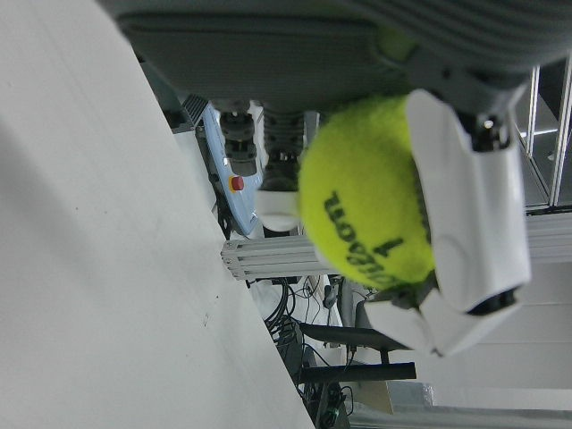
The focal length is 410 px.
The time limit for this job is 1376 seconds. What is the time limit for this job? 1376 seconds
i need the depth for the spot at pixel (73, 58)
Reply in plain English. 36 centimetres.
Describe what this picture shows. A robot gripper holds a yellow-green Wilson tennis ball beside a plain white surface, with cables and equipment in the background.
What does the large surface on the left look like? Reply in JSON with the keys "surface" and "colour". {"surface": "smooth, flat surface", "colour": "white"}
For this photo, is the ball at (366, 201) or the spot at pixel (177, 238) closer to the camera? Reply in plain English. The ball at (366, 201) is nearer the lens.
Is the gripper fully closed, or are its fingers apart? Its fingers are apart, closed around a ball rather than fully shut.
